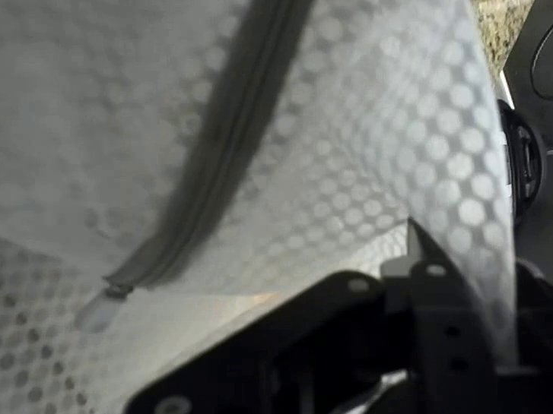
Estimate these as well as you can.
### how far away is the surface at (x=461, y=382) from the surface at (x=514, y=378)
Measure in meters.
About 0.017 meters apart.

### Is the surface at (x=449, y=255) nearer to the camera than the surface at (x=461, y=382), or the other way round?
The surface at (x=461, y=382) is closer.

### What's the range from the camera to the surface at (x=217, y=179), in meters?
Maybe 0.158 meters.

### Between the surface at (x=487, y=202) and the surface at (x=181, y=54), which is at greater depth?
The surface at (x=181, y=54) is farther.

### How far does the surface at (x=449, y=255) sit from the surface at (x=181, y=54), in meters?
About 0.083 meters.

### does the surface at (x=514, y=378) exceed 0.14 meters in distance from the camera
no

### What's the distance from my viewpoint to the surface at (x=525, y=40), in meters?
0.892 meters.

